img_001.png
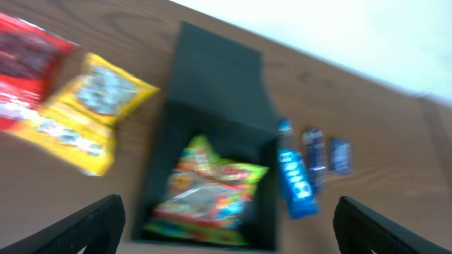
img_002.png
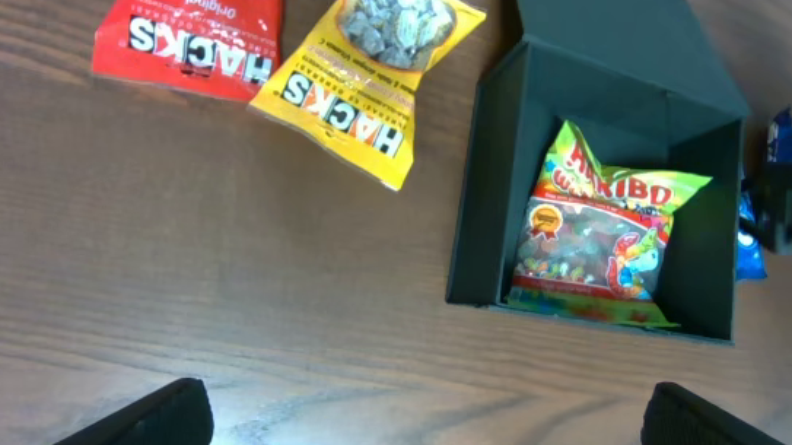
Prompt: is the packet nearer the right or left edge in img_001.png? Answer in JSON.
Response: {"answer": "left"}

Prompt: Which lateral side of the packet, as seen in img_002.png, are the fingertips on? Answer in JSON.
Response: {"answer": "left"}

